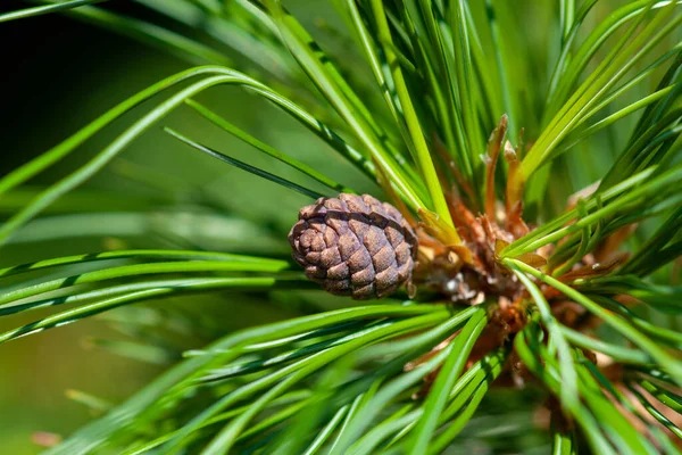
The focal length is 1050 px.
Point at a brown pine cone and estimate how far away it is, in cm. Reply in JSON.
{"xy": [355, 246], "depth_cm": 16.3}
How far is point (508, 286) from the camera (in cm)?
17.8
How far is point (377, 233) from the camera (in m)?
0.165
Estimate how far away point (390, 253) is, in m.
0.166
